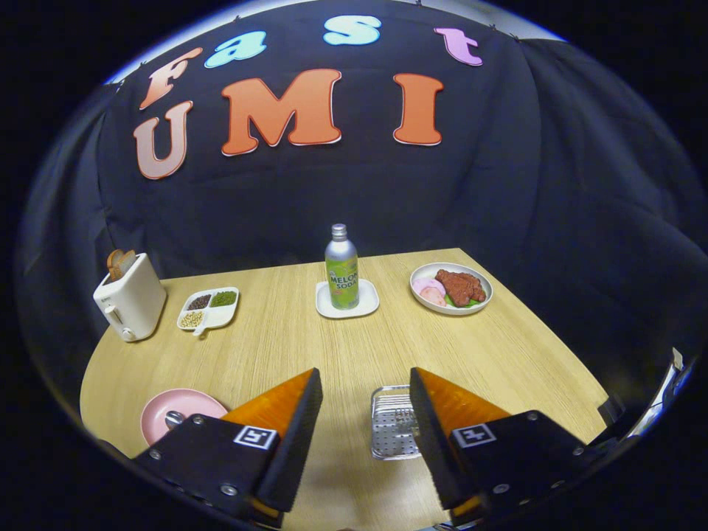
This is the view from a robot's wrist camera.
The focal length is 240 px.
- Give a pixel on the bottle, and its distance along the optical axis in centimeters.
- 341,267, 45.7 cm
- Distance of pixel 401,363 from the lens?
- 36.9 cm
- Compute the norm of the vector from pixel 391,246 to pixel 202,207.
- 67.9 cm
